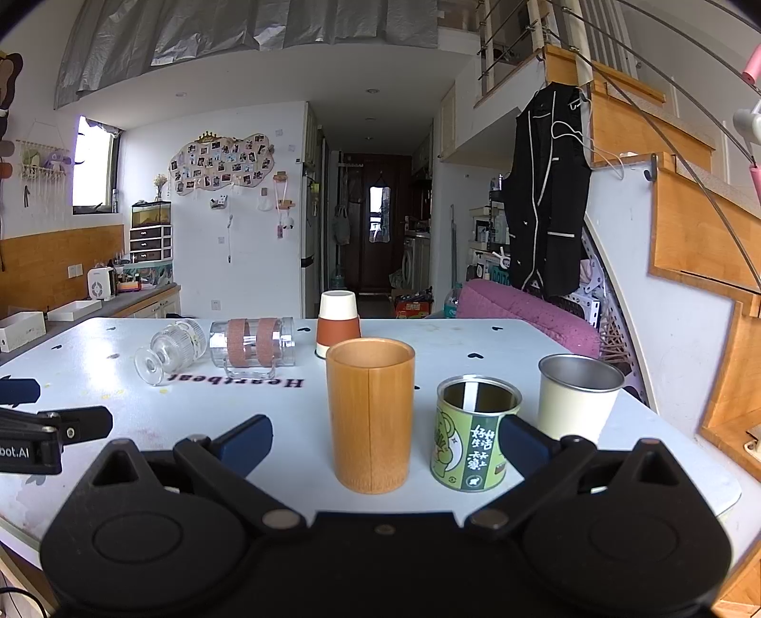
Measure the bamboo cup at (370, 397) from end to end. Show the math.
Physical size ≈ 13.4 cm
Edge pixels: (370, 338), (370, 494)
Size in pixels = 494 - 338 = 156 px
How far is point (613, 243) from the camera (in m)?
0.687
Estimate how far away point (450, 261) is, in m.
2.600
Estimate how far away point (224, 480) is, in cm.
6.5
